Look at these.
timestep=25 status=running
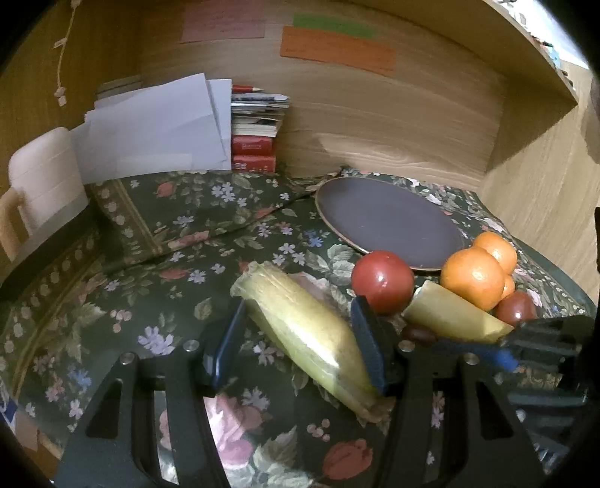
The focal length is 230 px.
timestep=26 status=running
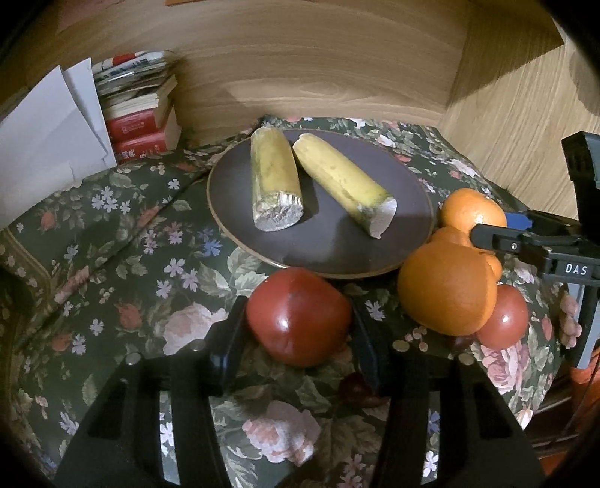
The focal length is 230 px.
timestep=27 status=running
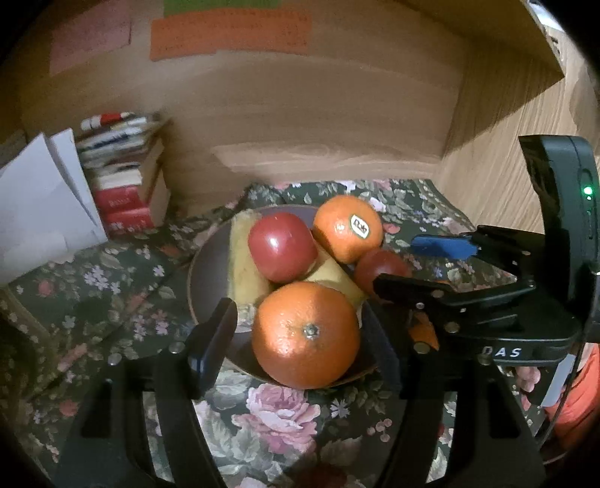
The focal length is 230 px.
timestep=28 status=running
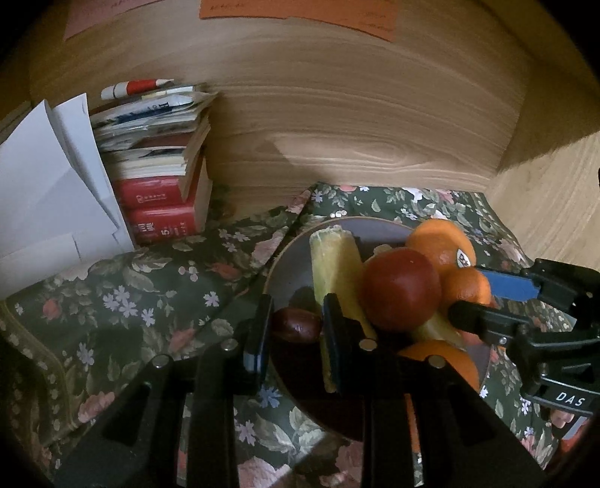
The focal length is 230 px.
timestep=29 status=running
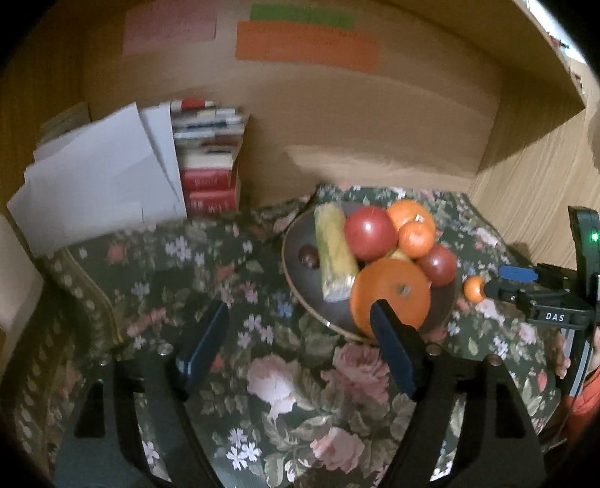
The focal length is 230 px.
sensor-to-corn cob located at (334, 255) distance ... 0.197 meters
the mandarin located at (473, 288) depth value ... 0.205 meters
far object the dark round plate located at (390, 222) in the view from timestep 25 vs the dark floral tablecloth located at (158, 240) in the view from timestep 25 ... The dark round plate
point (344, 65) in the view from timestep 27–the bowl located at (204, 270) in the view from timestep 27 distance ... 0.315 meters
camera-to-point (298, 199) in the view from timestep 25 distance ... 0.288 meters
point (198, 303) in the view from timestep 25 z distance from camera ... 0.139 meters
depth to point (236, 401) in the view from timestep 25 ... 0.097 meters
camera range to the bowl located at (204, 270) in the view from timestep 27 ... 0.186 meters
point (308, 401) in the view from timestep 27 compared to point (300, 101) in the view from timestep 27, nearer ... Point (308, 401) in the view from timestep 27
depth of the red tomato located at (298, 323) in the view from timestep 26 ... 0.087 meters
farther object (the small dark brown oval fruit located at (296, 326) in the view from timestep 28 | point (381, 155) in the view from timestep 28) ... Point (381, 155) in the view from timestep 28
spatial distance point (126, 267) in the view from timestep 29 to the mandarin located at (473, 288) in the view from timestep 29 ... 0.376 meters
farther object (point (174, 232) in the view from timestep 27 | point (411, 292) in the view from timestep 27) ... Point (174, 232) in the view from timestep 27
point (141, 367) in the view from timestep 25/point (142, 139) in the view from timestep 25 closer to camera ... Point (141, 367) in the view from timestep 25
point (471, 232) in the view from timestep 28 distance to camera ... 0.278 meters
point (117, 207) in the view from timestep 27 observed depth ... 0.191 meters
